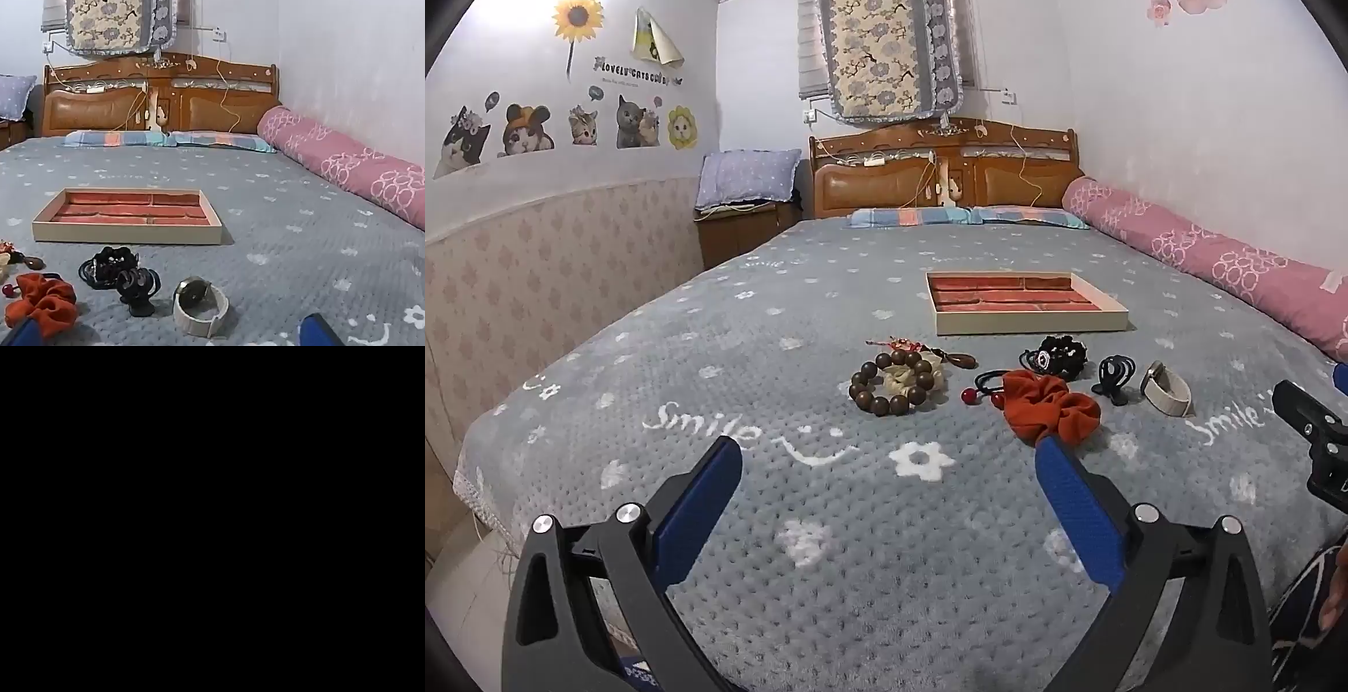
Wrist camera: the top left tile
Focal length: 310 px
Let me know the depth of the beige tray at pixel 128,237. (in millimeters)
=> The beige tray at pixel 128,237 sits about 497 mm away.
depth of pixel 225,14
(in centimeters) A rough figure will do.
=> Depth: 229 cm.
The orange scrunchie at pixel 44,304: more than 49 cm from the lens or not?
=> no
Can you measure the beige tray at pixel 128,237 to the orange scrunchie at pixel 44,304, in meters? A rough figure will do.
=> It's about 0.25 m.
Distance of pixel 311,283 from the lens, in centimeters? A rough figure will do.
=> It's roughly 41 cm from the lens.
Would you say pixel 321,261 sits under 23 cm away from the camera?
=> no
